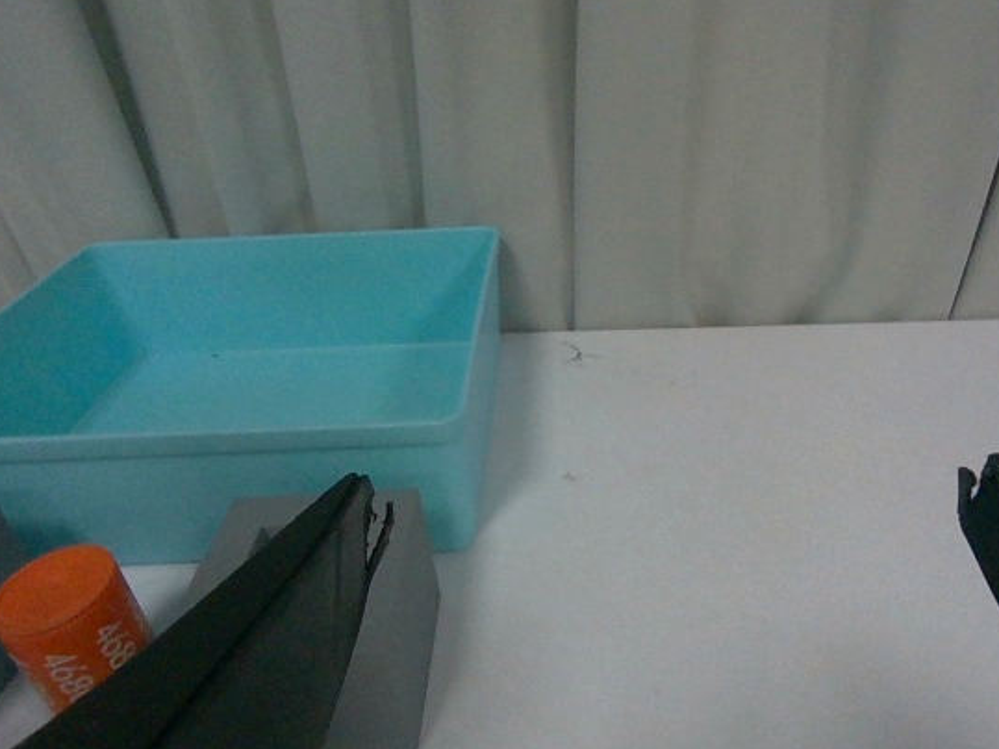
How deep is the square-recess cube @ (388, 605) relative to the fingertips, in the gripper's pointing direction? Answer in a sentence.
Along the tool axis, the square-recess cube @ (388, 605) sits beyond the tool tip by 4.9in.
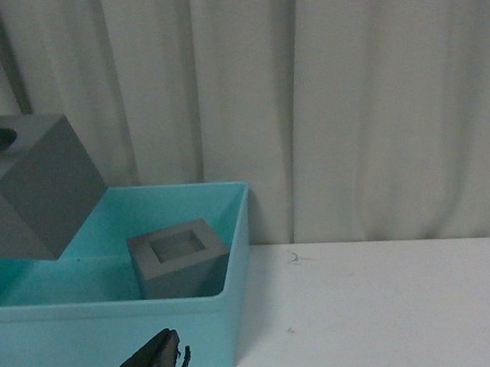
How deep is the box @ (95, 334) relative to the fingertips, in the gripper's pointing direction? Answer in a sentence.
Along the tool axis, the box @ (95, 334) sits beyond the tool tip by 8.3in.
